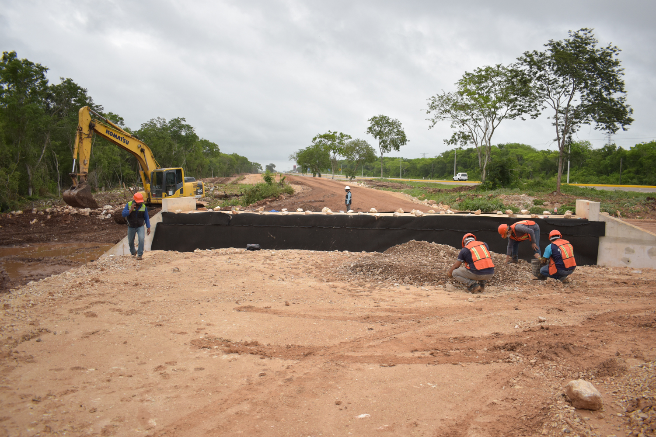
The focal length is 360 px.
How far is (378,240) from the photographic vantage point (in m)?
9.48

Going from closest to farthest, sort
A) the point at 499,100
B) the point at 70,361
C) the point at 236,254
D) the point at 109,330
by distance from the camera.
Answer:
the point at 70,361 < the point at 109,330 < the point at 236,254 < the point at 499,100

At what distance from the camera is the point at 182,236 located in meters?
10.4

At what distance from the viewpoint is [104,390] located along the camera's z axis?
3354mm

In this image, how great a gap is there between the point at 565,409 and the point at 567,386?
0.76 feet

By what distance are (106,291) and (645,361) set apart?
7617 mm

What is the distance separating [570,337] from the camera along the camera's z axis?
4.32m

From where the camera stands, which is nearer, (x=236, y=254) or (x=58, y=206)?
(x=236, y=254)

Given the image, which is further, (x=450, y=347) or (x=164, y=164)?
(x=164, y=164)

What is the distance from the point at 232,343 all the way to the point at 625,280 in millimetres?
7441

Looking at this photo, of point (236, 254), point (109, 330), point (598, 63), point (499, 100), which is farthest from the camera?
point (499, 100)

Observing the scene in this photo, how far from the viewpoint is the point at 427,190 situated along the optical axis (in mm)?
30109

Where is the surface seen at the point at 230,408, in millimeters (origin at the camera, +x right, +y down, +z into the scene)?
(-840, 1637, 3113)

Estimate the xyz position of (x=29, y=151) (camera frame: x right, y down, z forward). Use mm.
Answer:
(-20396, -4564, 24781)

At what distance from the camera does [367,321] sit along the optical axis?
510cm

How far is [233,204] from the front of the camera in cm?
2197

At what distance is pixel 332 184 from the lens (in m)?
38.2

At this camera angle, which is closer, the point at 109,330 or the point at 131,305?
the point at 109,330

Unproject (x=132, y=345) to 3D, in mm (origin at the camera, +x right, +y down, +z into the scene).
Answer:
(-2331, 1508, 4312)

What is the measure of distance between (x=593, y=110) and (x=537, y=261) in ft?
63.1

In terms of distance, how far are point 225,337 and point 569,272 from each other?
6070 millimetres

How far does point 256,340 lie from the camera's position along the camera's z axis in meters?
4.52

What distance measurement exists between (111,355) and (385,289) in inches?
169
